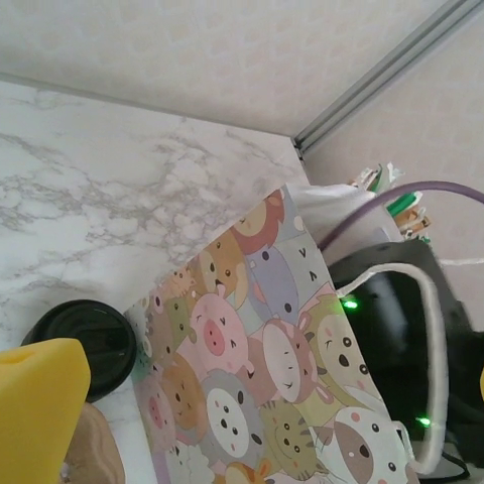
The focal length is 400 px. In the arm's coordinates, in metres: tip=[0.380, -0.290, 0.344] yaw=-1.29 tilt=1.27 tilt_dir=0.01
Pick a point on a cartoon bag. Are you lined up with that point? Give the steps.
Cartoon bag: at (257, 392)
Where the gripper would land, going straight down: (0, 478)
Offset right in the image: about 0.093 m
Offset up in the image: about 0.041 m
Image right, in the arm's axes = (cos(yaw), sin(yaw)) = (cos(-1.29), sin(-1.29)) = (0.277, -0.961)
Image up, in the arm's axes = (-sin(yaw), cos(yaw)) = (0.961, 0.277)
Move = offset right * image right + offset up * image up = 0.093 * (0.277, -0.961) + 0.041 * (0.961, 0.277) = (0.065, -0.078) m
Goal = tip + move = (0.380, -0.290) + (0.065, -0.078) = (0.445, -0.368) m
Length of the move = sqrt(0.065^2 + (-0.078)^2) = 0.102 m
Lined up (within 0.02 m)? 0.102 >= 0.02, so no
